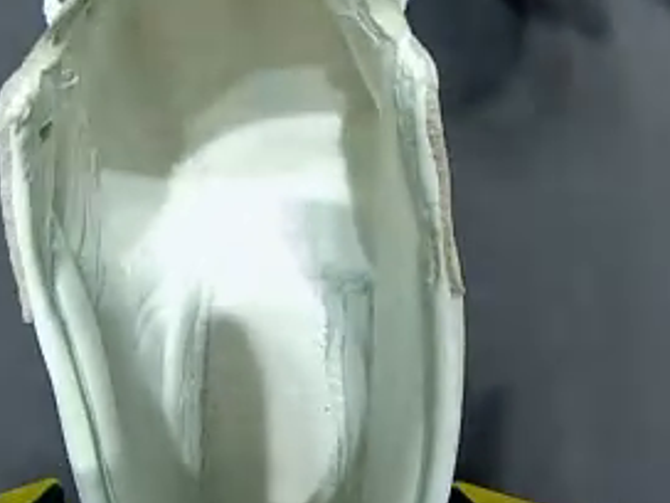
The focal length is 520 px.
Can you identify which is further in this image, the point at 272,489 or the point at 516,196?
the point at 516,196

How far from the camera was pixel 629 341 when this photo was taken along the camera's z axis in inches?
8.12

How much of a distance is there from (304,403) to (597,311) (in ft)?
0.44

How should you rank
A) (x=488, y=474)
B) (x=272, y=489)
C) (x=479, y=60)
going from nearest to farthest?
(x=272, y=489) < (x=488, y=474) < (x=479, y=60)

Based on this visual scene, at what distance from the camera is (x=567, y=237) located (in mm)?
207

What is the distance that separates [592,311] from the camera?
0.20 m

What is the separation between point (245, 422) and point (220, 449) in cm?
1.2

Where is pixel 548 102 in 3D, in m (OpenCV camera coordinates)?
(0.097, -0.068, 0.215)

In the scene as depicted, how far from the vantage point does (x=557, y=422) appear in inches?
7.67

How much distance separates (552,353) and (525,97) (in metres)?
0.11

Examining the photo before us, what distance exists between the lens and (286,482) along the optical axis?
0.16m

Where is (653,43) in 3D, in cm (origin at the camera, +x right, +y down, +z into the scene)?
(18.1, -12.0, 23.7)

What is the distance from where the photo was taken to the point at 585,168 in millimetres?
214

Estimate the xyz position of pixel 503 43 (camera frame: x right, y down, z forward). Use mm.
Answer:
(78, -95, 216)

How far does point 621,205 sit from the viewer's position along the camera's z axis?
21.5 cm

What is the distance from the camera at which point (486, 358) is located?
7.61 inches

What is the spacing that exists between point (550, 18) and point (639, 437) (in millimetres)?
202

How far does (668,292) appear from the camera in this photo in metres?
0.21

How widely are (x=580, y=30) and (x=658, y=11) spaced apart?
80 mm

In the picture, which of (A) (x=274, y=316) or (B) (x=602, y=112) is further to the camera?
(B) (x=602, y=112)

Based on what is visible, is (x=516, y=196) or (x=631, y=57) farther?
(x=631, y=57)

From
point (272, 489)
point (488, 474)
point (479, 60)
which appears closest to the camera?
point (272, 489)

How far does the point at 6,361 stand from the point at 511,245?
0.659ft
